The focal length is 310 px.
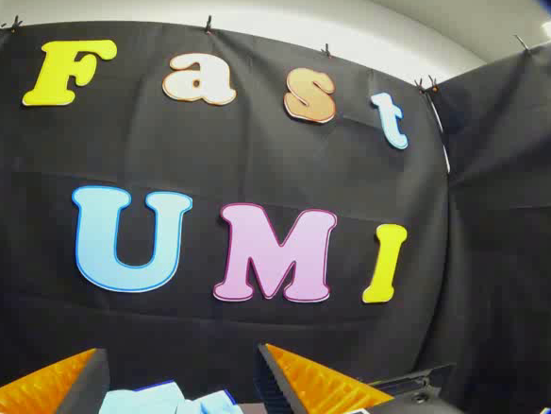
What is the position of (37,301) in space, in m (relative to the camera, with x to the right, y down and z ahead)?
(-0.621, 0.297, 0.610)

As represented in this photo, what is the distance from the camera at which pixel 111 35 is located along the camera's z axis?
82.1cm

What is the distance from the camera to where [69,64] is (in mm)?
749

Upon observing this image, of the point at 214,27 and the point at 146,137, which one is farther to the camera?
the point at 214,27

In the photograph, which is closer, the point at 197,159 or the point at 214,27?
the point at 197,159

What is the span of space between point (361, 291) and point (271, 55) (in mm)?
977

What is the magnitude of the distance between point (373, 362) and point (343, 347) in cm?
17.5

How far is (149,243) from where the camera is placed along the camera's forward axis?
0.755 meters

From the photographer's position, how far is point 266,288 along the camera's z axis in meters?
0.848

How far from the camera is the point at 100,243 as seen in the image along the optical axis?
70.6 centimetres

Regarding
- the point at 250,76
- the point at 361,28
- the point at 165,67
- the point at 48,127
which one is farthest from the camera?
the point at 361,28

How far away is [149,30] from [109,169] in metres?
0.630

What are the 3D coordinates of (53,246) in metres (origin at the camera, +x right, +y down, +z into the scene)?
(-0.578, 0.117, 0.657)

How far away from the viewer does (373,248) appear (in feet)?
3.284

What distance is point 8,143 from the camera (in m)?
0.645

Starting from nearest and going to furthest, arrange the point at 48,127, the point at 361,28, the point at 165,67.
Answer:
the point at 48,127 → the point at 165,67 → the point at 361,28

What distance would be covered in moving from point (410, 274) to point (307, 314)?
1.489 ft

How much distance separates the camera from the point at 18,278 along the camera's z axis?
0.600m

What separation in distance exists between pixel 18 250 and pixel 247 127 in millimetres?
794

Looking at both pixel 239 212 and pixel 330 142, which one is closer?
pixel 239 212

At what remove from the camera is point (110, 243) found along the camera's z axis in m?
0.717

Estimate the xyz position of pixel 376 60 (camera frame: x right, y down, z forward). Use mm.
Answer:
(531, -769, 1250)

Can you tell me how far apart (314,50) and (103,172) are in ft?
3.150
